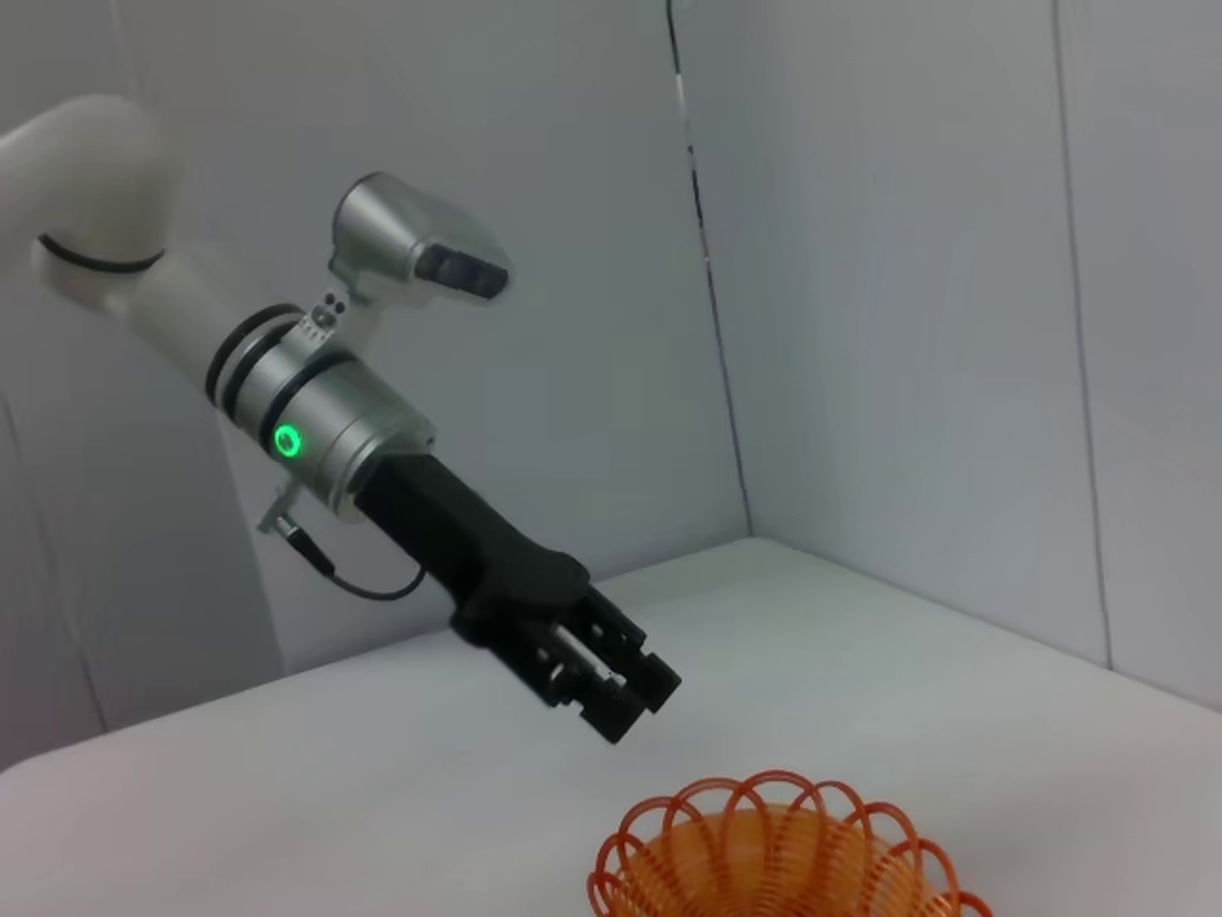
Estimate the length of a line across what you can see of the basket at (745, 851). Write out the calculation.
Real size: about 13.1 cm
Edge pixels: (604, 844), (934, 844)
Size in pixels = 934 - 604 = 330 px
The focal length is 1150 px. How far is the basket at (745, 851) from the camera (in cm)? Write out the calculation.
Distance = focal length * real size / size in pixels = 1150 * 13.1 / 330 = 45.7 cm
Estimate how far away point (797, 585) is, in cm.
85.7
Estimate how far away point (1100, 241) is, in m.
0.574
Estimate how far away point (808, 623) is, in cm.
78.2
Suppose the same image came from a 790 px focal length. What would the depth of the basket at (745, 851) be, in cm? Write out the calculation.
Distance = focal length * real size / size in pixels = 790 * 13.1 / 330 = 31.4 cm
